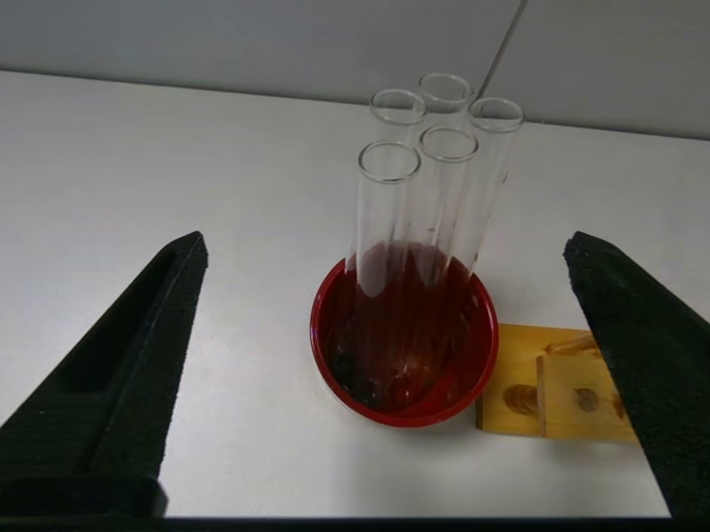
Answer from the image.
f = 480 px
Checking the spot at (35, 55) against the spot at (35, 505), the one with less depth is the spot at (35, 505).
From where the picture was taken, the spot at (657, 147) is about 14.1 inches away.
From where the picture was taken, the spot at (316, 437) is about 11.1 inches away.
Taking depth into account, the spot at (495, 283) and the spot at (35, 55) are 14.3 inches apart.
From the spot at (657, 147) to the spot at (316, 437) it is 12.8 inches.
